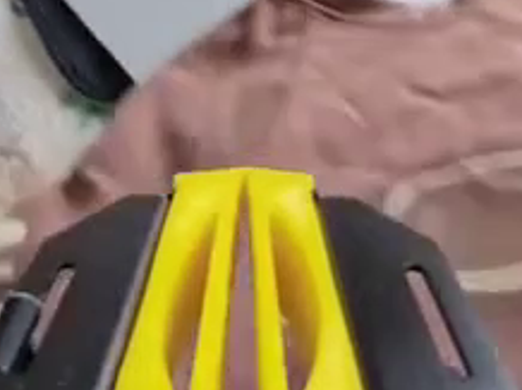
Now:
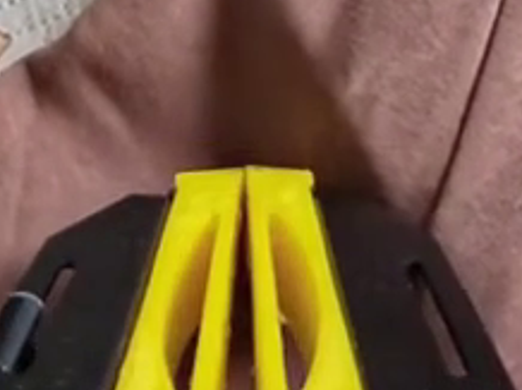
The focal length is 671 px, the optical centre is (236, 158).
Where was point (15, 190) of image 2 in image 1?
[62, 220]
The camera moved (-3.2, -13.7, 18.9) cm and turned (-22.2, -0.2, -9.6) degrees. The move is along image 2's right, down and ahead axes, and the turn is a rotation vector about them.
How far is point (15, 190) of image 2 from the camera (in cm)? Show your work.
Match in image 1: (62, 220)
Lens distortion: too large to triangulate
Depth ≈ 17.9 cm
